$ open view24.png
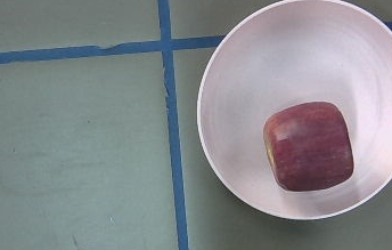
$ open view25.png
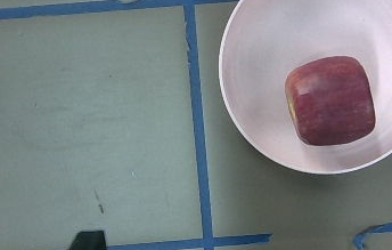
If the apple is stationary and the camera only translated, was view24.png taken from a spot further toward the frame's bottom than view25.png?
no
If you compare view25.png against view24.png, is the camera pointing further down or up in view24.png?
up
